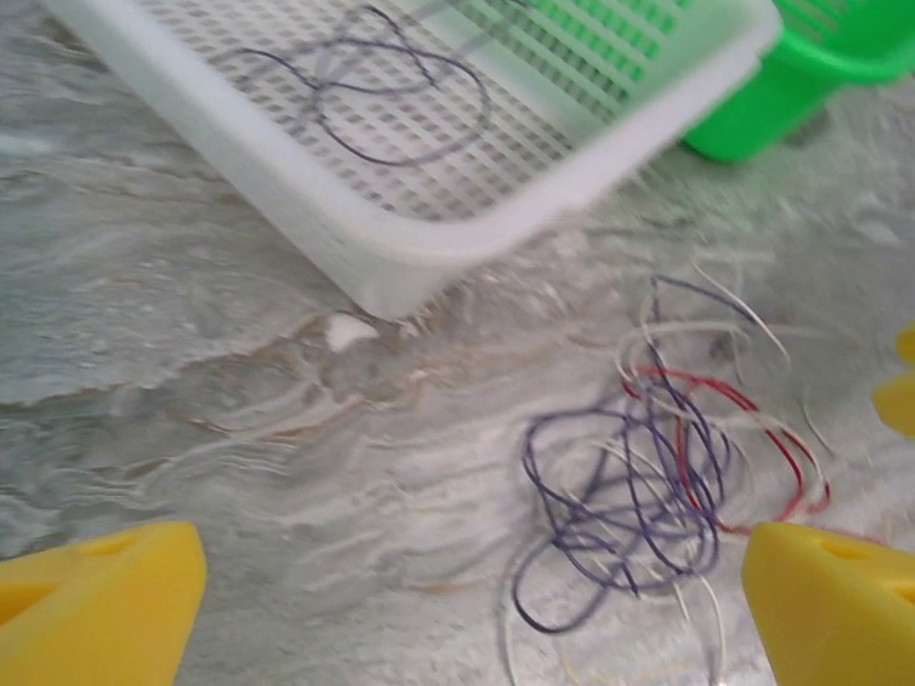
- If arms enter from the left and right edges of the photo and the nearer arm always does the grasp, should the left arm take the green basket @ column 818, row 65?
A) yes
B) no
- B
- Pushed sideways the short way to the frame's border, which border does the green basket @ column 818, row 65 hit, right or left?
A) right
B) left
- A
